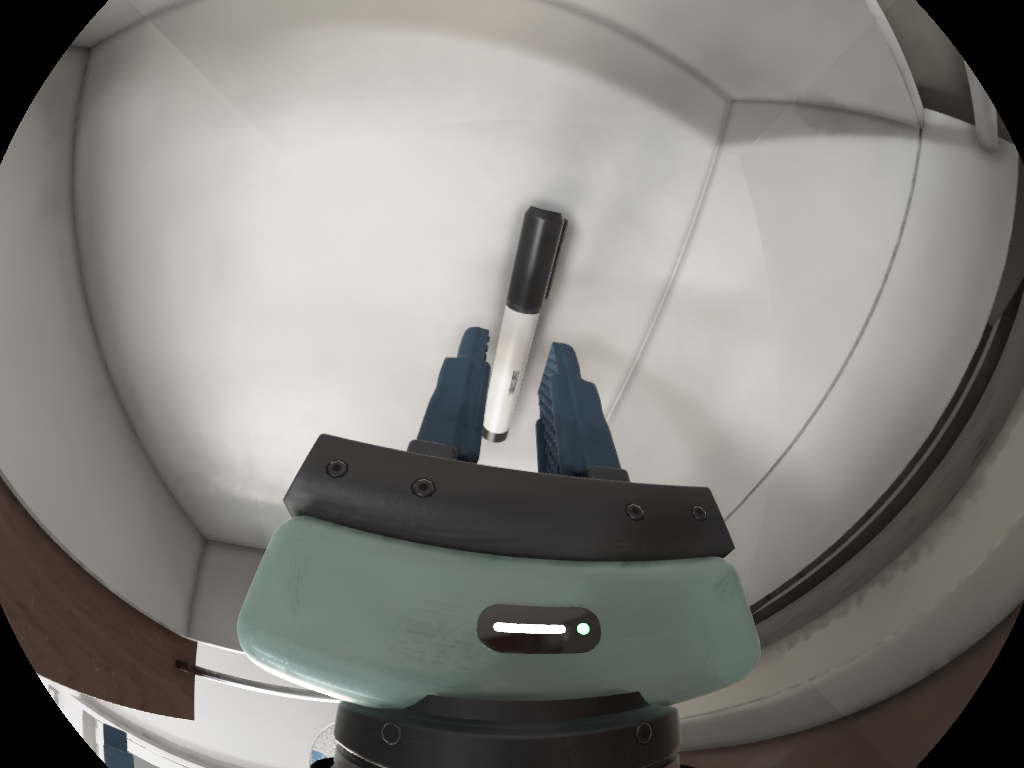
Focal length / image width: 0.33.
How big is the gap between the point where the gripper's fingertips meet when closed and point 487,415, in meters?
0.054

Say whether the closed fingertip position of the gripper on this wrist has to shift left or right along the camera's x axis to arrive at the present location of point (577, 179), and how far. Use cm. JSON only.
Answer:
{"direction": "right", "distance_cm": 3.0}

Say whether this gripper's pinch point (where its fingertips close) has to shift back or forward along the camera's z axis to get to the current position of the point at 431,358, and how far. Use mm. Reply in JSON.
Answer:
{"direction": "forward", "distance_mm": 24}

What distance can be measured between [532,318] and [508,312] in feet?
0.039

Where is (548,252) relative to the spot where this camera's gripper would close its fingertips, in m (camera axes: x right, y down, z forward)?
(0.015, -0.048, -0.014)

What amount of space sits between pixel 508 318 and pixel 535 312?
1.3 centimetres

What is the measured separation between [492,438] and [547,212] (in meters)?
0.131

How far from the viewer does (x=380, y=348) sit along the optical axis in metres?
0.166

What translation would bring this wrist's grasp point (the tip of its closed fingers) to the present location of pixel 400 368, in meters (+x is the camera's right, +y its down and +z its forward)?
(-0.062, 0.002, 0.023)

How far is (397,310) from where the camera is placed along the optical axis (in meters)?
0.156

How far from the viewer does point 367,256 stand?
0.136 meters

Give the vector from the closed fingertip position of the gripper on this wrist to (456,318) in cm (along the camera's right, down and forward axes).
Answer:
(-3.0, -2.3, 1.4)

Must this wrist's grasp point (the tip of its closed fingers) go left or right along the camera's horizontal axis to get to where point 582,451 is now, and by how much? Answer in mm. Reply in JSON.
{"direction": "right", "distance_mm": 18}

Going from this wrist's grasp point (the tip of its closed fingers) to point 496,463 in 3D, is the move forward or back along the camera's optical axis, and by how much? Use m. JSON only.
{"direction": "forward", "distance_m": 0.089}

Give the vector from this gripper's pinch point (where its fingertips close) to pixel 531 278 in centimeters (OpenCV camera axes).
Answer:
(0.7, -3.7, -0.8)

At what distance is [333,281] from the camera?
0.454 ft

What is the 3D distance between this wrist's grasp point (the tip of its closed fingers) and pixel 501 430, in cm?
6.0

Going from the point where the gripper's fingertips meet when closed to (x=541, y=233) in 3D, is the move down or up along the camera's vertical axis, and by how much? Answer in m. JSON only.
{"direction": "up", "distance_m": 0.054}

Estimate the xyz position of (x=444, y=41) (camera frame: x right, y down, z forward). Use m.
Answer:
(-0.028, -0.142, 0.085)

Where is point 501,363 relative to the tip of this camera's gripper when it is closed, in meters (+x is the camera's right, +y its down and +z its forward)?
(-0.007, 0.000, 0.020)
